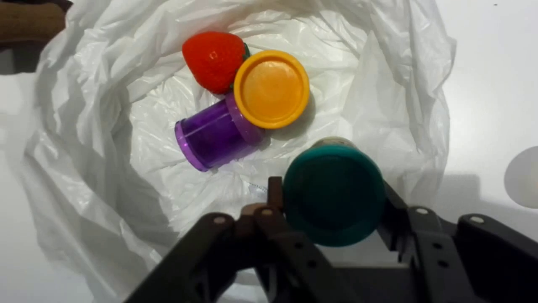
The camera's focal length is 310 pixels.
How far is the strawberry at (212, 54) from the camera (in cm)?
22.7
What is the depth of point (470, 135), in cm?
24.9
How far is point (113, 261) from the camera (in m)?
0.196
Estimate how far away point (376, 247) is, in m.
0.238
